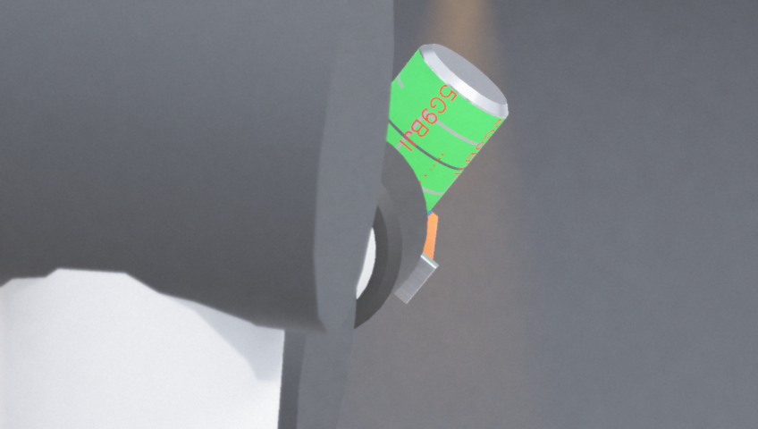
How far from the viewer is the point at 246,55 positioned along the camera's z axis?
1.049 feet

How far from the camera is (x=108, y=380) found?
1.141 feet

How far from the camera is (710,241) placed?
2502 mm

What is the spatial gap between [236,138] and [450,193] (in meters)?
2.285

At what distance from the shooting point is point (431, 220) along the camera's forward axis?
0.742 meters

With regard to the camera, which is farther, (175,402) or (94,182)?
(175,402)

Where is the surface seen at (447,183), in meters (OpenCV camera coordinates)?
(0.033, -0.015, 0.743)

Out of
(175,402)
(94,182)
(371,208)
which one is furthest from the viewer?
(371,208)

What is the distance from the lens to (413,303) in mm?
2346

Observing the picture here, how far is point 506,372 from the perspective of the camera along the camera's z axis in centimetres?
221.8

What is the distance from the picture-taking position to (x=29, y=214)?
0.332 metres

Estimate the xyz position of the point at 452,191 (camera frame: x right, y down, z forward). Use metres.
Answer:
(0.124, -0.038, 2.604)

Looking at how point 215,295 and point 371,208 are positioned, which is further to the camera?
point 371,208

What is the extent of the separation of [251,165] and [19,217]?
5.4 cm

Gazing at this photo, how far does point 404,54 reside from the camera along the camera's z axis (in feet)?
9.845

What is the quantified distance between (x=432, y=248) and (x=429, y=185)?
1.63 inches

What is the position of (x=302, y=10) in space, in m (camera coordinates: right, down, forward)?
(-0.016, -0.043, 0.325)

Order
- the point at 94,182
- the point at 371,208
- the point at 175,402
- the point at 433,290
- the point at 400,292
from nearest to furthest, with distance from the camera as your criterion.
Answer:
the point at 94,182
the point at 175,402
the point at 371,208
the point at 400,292
the point at 433,290

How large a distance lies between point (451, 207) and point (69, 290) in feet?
7.306

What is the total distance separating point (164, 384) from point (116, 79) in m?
0.072

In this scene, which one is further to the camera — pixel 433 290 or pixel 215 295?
pixel 433 290

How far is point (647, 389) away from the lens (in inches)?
86.44

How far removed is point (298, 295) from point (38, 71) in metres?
0.073
